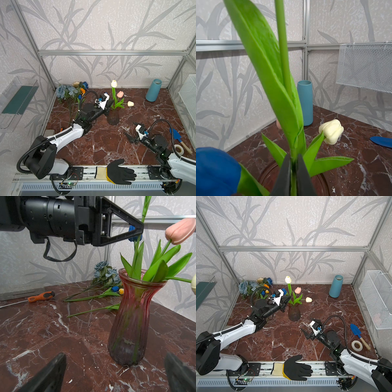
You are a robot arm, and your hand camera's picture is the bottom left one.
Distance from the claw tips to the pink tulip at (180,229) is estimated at 20 centimeters.
